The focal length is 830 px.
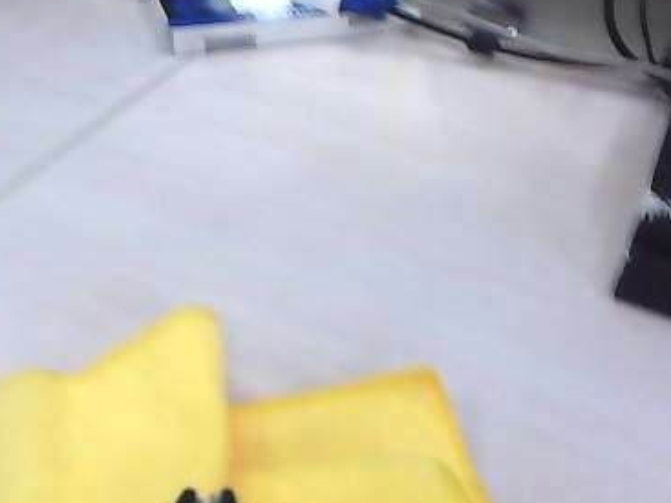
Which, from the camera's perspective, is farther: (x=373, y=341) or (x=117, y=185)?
(x=117, y=185)

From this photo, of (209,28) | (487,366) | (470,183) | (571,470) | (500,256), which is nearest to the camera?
(571,470)

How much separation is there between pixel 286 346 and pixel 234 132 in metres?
0.19

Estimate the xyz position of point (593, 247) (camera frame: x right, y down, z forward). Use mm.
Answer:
(141, -3, 469)

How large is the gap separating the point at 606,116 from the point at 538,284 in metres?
0.20

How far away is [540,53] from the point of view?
0.62 meters

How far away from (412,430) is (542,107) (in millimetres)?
315

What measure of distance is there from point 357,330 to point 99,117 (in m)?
0.24

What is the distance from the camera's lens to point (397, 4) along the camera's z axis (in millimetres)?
640

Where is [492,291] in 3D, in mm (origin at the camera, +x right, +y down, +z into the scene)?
(80, 20, 434)

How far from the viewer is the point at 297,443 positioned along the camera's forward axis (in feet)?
1.13

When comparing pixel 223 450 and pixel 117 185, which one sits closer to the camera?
pixel 223 450

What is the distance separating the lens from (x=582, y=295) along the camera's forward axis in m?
0.44

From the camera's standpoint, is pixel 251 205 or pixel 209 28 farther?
pixel 209 28

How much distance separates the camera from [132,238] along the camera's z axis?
0.44 meters

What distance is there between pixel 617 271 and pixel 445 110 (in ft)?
0.61

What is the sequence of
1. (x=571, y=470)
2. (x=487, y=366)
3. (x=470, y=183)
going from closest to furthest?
(x=571, y=470)
(x=487, y=366)
(x=470, y=183)

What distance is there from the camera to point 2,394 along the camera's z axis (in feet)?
1.06

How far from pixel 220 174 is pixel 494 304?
0.18 meters

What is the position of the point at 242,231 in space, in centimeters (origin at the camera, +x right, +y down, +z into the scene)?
(-5.1, -1.1, 45.4)

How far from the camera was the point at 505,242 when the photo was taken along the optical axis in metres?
0.47

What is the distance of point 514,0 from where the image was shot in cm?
65.5

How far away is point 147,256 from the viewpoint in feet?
1.41
